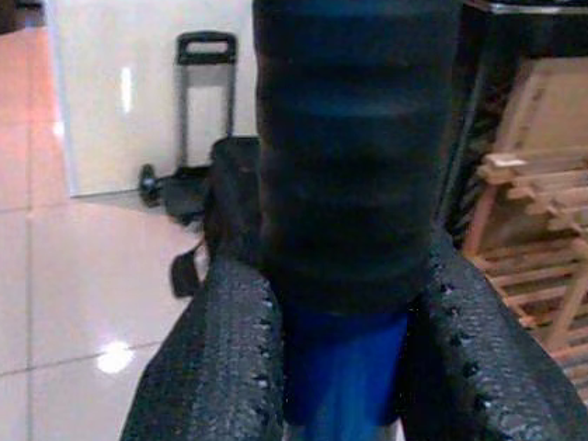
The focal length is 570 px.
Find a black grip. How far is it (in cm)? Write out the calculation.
Location: (215, 56)
Edge pixels: (177, 48), (236, 48)
Size in the image = 236 - 177 = 59 px
Real size ≈ 14.1 cm
Distance from the camera = focal length × real size / size in the image = 570 × 14.1 / 59 = 136.2 cm
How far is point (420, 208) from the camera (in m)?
0.068
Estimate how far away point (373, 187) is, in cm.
6.5
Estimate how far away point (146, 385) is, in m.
0.065
